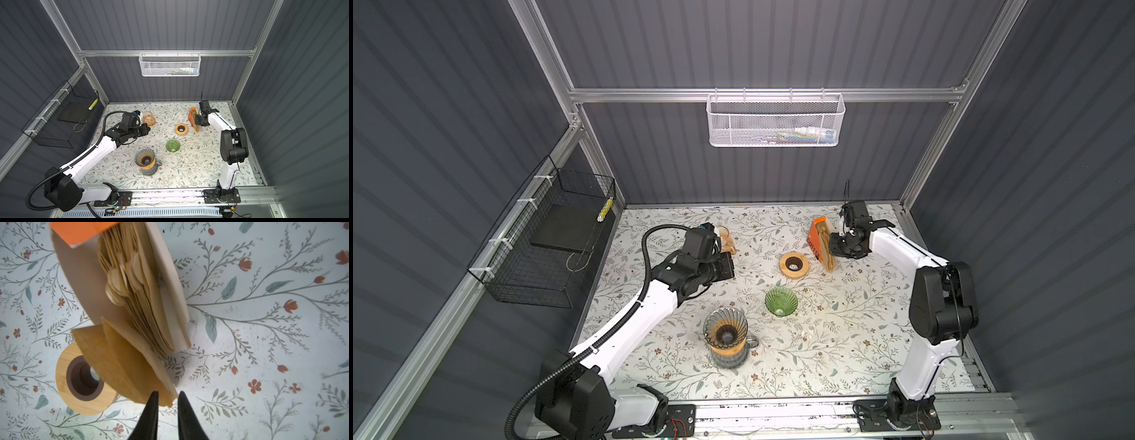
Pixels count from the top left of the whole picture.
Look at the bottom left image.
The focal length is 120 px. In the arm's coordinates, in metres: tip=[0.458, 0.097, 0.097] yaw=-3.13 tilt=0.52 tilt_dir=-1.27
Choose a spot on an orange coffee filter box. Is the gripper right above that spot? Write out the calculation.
Orange coffee filter box: pixel (75, 233)
Going straight down, the gripper lands at: (176, 367)
Offset right in the picture ≈ -0.050 m
Offset up in the picture ≈ 0.104 m
Picture right, in the arm's axes = (cos(yaw), sin(yaw)) = (cos(-3.13), sin(-3.13)) = (-1.000, -0.012)
Picture up, in the arm's axes = (-sin(yaw), cos(yaw)) = (0.012, -1.000)
Move = offset right × picture right + offset up × picture up = -0.050 × (-1.000, -0.012) + 0.104 × (0.012, -1.000) = (0.051, -0.103) m
Target = tip + move = (0.458, 0.097) + (0.051, -0.103) = (0.509, -0.006) m
Length of the move = √(0.051² + (-0.103)²) = 0.115 m
Lined up (within 0.02 m)? 0.115 ≥ 0.02, so no
